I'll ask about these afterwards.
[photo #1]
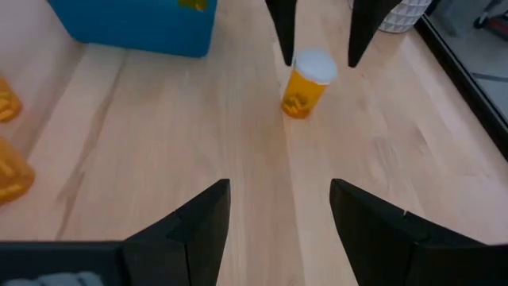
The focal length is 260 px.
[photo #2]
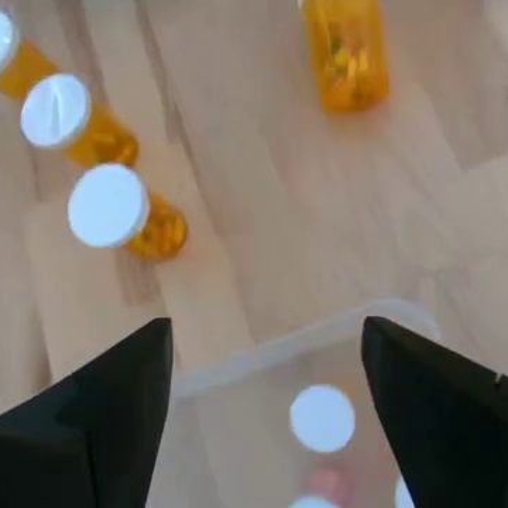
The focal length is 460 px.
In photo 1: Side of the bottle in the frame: left.
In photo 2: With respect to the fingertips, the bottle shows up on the right side of the frame.
